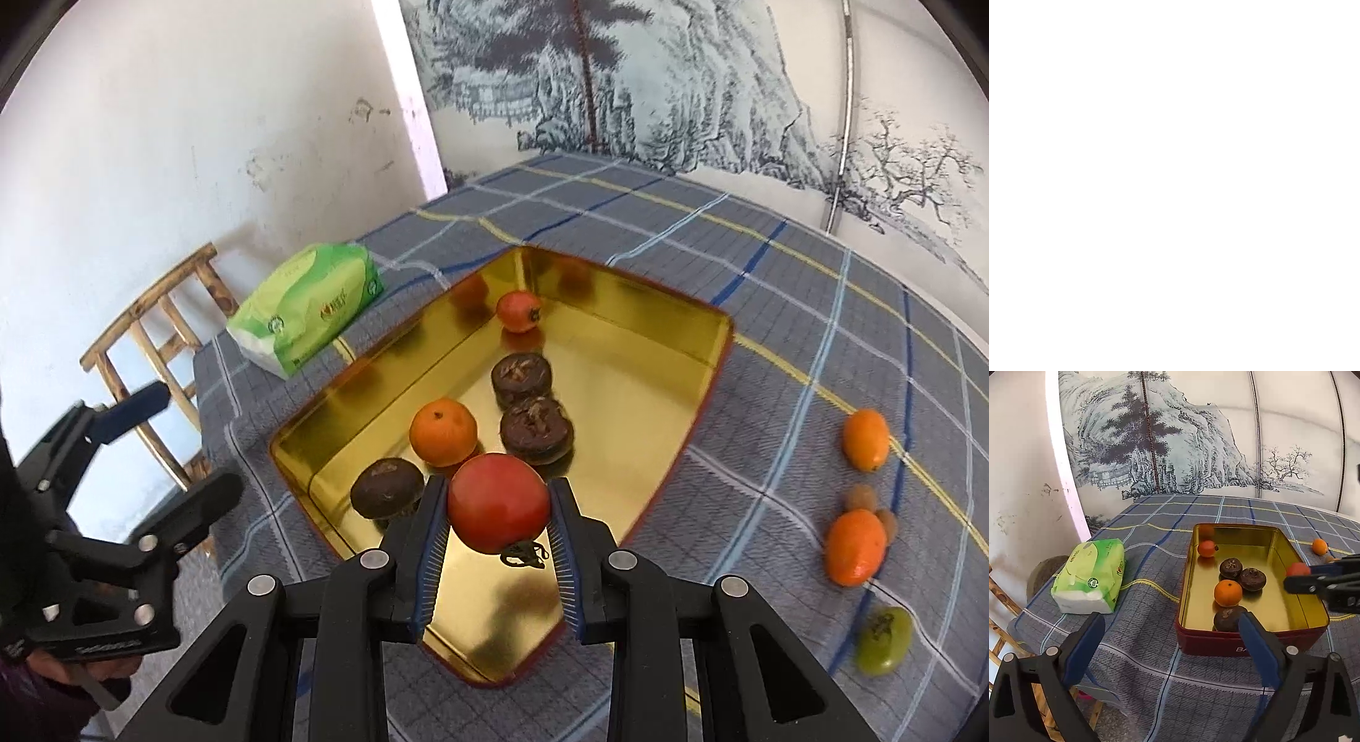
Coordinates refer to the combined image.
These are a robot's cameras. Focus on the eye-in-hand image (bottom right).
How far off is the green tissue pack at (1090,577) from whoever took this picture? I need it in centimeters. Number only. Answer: 23.1
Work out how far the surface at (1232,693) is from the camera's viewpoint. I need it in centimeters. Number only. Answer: 12.9
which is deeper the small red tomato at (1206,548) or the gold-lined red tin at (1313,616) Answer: small red tomato
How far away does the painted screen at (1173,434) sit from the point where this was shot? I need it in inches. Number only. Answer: 25.8
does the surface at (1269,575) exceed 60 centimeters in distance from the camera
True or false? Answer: False
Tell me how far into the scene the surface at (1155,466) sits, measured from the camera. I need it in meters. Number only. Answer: 0.761
